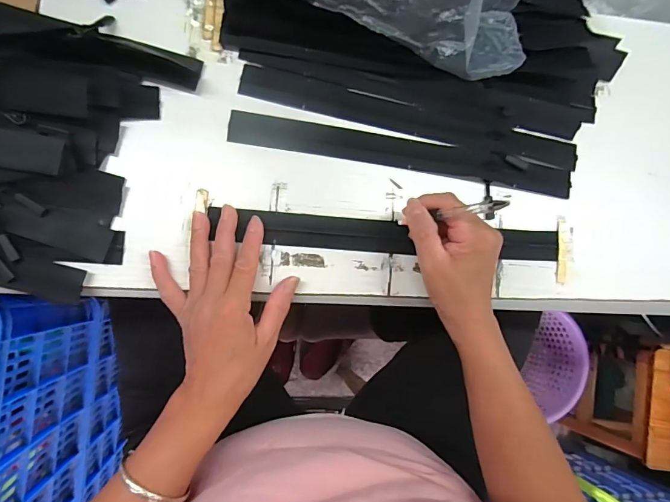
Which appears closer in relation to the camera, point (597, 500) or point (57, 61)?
point (57, 61)

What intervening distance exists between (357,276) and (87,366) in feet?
1.998

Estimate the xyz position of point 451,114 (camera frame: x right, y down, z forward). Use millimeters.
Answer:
(117, -137, 420)

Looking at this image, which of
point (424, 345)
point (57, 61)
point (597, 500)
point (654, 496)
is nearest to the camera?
point (57, 61)

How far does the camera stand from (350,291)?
397mm

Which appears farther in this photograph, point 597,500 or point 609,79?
point 597,500

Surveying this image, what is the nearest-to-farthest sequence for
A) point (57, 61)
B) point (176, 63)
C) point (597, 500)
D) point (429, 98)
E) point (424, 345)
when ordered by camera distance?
point (57, 61), point (176, 63), point (429, 98), point (424, 345), point (597, 500)

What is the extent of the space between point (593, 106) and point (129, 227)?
0.491 m

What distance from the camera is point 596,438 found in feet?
2.995

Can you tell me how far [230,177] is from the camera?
38.4cm

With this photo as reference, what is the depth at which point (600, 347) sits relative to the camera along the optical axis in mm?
913

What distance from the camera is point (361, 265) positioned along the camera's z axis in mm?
399

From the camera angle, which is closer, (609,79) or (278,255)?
(278,255)

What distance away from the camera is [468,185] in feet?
1.386

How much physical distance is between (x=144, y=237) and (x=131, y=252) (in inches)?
0.69

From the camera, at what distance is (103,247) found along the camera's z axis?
35.3 cm

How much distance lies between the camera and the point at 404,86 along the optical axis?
41.7cm

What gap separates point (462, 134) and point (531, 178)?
84 mm

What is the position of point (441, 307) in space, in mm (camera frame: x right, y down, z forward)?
(93, 50, 363)

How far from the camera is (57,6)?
0.370m

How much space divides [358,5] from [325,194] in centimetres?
17.0

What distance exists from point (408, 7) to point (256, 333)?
12.35 inches

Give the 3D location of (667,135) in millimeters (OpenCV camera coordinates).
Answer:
(358, -124, 457)
